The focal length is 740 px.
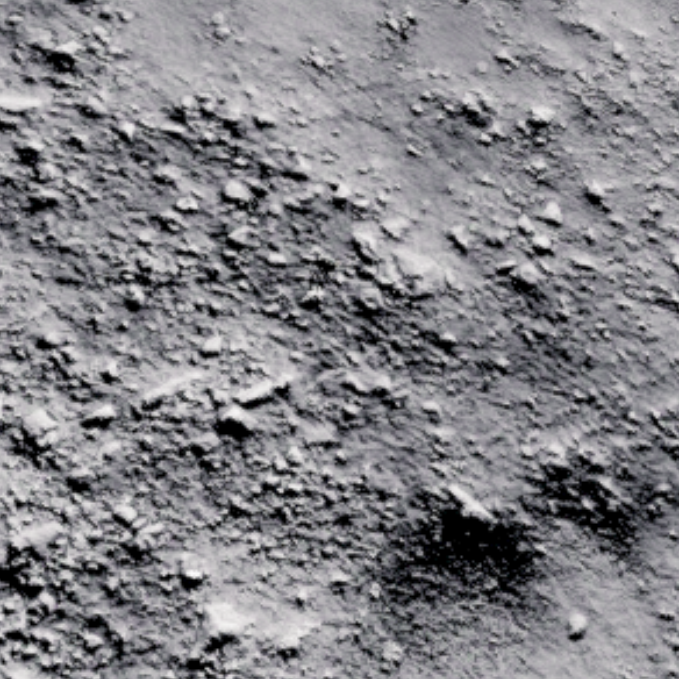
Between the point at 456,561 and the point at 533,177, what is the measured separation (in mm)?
1301

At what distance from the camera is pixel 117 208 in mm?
2088

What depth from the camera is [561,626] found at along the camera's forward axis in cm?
197

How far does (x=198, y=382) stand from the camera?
1975 millimetres

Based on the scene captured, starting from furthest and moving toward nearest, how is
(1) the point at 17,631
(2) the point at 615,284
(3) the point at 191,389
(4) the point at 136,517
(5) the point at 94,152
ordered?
1. (2) the point at 615,284
2. (5) the point at 94,152
3. (3) the point at 191,389
4. (4) the point at 136,517
5. (1) the point at 17,631

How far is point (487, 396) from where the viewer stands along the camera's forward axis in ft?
7.10

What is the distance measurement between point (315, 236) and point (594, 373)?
95 cm

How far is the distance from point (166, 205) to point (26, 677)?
3.82ft

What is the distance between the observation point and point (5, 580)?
1714 mm

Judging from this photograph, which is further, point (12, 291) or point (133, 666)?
point (12, 291)

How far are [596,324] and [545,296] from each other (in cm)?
19

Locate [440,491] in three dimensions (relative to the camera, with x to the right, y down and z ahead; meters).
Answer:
(0.27, 0.39, 2.03)

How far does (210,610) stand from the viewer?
179 centimetres

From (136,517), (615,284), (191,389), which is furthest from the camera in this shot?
(615,284)

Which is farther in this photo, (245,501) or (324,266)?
(324,266)

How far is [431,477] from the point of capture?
6.67ft

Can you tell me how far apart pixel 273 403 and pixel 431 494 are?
0.48 m

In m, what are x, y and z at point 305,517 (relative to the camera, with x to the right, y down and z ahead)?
(-0.08, 0.42, 1.92)

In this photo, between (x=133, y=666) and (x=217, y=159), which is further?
(x=217, y=159)

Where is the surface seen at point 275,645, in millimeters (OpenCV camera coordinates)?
(-136, 670, 1799)

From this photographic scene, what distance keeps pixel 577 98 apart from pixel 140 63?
1598mm

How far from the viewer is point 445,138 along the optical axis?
8.12ft

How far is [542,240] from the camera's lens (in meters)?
2.42
